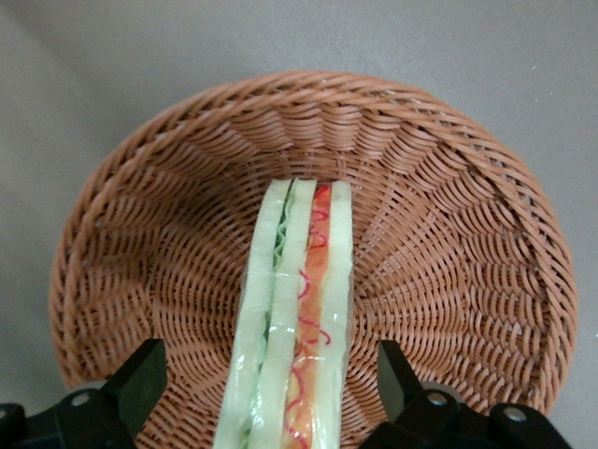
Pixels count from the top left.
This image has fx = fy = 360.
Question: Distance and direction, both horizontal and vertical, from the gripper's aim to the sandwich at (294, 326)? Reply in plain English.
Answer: To aim the arm at the sandwich at (294, 326), jog it 0.9 cm to the right and 0.9 cm up.

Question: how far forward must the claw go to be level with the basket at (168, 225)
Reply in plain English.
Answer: To be level with the basket at (168, 225), the gripper must still advance 7.5 cm.

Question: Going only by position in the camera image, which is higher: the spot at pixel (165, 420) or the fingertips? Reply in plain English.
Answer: In the camera image, the fingertips appear higher than the spot at pixel (165, 420).

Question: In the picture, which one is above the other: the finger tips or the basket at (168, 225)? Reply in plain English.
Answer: In the picture, the basket at (168, 225) is above the finger tips.

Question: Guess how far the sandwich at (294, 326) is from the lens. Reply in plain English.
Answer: The sandwich at (294, 326) has a depth from the camera of 16.1 cm.

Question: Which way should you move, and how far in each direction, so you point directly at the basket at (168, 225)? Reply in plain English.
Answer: Aiming the tool tip at the basket at (168, 225) without moving forward requires 7.2 cm to the left and 4.3 cm up.

